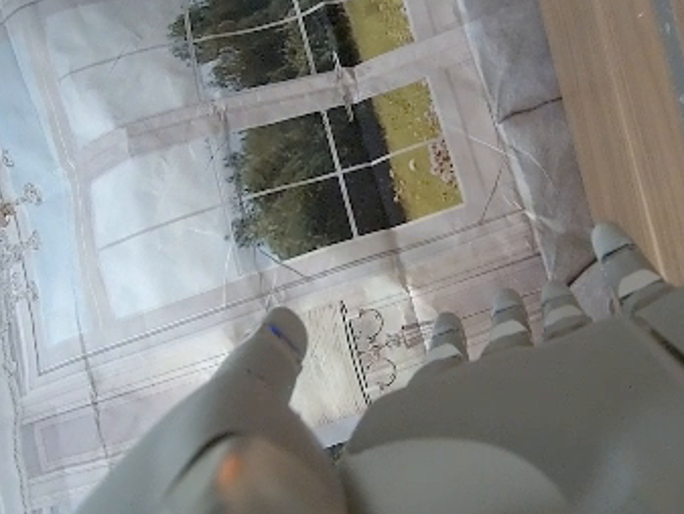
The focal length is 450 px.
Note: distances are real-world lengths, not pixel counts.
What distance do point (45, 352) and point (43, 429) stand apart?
85mm

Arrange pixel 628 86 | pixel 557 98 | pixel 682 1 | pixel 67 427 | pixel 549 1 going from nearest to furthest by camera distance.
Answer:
pixel 682 1 → pixel 628 86 → pixel 549 1 → pixel 557 98 → pixel 67 427

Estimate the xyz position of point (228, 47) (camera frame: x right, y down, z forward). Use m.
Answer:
(-0.127, -0.226, 0.561)

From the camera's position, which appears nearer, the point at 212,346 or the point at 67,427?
the point at 212,346

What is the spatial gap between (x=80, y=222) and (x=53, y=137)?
0.101 metres

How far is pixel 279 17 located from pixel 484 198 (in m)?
0.319

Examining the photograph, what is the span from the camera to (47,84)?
0.606 metres

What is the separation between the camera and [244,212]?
523 mm

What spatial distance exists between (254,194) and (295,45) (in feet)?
0.569

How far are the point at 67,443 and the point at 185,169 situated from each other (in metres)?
0.329

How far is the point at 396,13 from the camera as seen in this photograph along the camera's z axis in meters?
0.526

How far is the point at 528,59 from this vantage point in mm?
480

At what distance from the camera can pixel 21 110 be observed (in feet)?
2.065

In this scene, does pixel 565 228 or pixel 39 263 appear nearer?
pixel 565 228

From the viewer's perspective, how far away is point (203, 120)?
1.783 ft

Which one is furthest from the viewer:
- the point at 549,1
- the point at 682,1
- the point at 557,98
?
the point at 557,98

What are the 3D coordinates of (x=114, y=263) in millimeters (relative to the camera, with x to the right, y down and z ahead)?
(-243, 5, 564)

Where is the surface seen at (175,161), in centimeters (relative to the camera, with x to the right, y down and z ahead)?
(-17.5, -9.7, 54.2)

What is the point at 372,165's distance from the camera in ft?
1.687

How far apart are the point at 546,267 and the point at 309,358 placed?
0.904ft

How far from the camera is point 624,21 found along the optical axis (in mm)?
265

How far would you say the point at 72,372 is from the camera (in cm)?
60.2

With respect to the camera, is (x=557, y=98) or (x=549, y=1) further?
(x=557, y=98)
